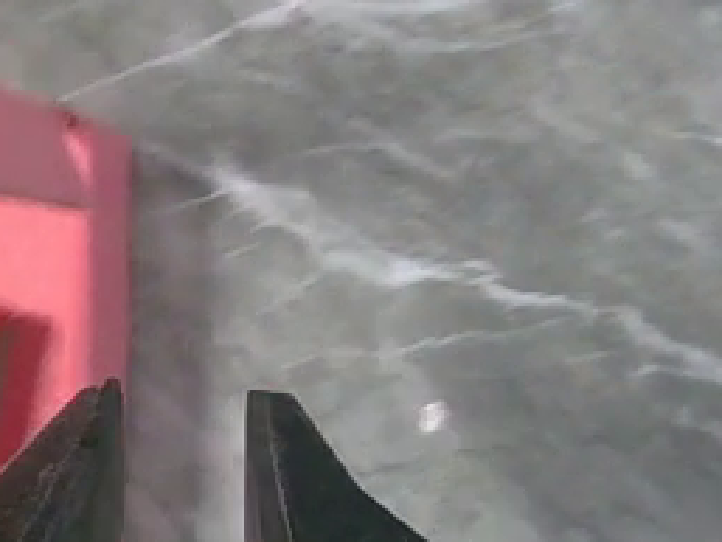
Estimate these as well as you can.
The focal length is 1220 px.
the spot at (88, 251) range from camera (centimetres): 20.8
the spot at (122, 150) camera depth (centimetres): 21.3
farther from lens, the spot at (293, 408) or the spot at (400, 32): spot at (400, 32)
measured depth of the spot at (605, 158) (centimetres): 20.1
